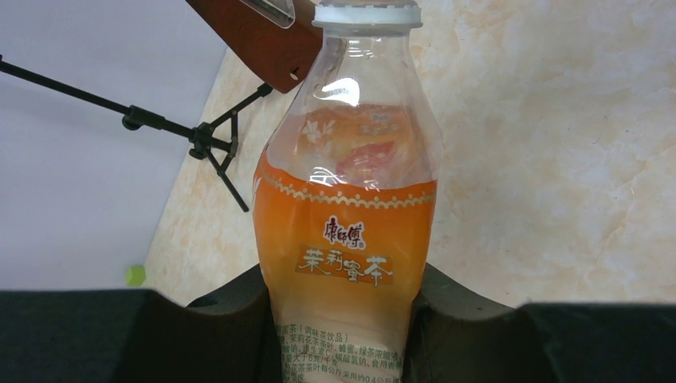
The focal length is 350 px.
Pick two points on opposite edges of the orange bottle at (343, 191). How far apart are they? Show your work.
Actual size ~ 4.7 cm
Edge pixels: (254, 191), (435, 191)
Size in the image = 435 - 254 = 181 px
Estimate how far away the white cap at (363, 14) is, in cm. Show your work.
Actual size ~ 2.8 cm
Edge pixels: (315, 14), (420, 14)
Size in the image = 420 - 315 = 105 px
Distance = focal length * actual size / size in the image = 350 * 2.8 / 105 = 9.3 cm
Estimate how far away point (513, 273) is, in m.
0.252
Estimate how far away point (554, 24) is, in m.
0.276
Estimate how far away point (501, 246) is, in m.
0.262
